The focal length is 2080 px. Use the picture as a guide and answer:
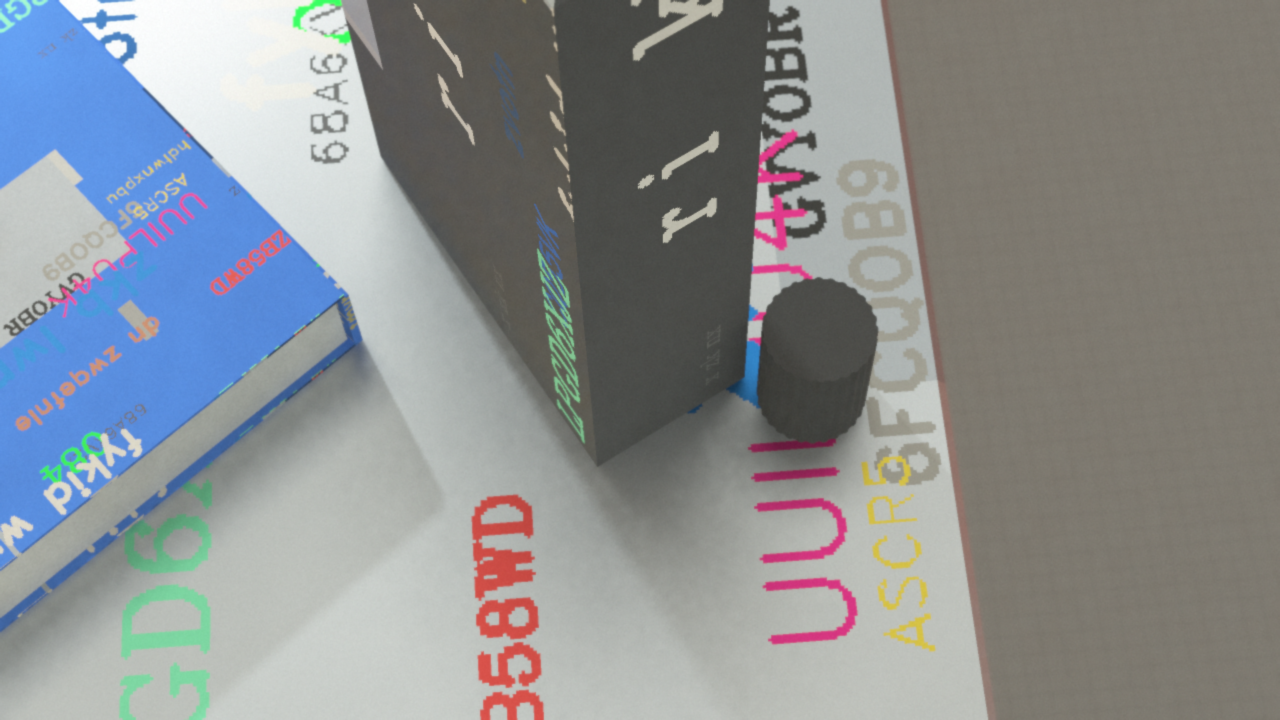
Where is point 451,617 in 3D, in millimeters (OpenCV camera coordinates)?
(-38, 52, 416)

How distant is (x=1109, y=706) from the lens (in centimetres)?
119.9

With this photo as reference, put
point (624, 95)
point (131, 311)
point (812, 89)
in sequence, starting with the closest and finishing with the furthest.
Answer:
point (624, 95) → point (131, 311) → point (812, 89)

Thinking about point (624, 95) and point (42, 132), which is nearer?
point (624, 95)

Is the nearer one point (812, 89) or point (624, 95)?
point (624, 95)

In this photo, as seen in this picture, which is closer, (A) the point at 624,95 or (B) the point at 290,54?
(A) the point at 624,95

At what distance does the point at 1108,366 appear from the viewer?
129.0 cm

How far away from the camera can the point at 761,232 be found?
0.452 m

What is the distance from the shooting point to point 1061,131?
1362 millimetres

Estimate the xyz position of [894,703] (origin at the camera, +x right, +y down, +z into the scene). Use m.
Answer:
(0.050, 0.067, 0.407)

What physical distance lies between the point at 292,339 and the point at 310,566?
0.152ft

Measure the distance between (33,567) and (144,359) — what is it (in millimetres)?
46

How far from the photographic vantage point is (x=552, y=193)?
1.104ft

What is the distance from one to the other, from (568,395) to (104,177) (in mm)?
109

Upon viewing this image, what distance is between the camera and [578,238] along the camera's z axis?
1.115 feet

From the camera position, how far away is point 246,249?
42.7cm

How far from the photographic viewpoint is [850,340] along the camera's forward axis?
40.7cm

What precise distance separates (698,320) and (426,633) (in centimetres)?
8.4

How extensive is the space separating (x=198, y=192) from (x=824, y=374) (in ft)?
0.447

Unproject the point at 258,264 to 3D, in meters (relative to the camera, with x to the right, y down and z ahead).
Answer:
(-0.078, -0.020, 0.425)

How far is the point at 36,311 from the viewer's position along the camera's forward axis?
422 mm

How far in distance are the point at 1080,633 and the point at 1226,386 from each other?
0.189 m

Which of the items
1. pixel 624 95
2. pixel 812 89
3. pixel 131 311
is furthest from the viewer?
pixel 812 89
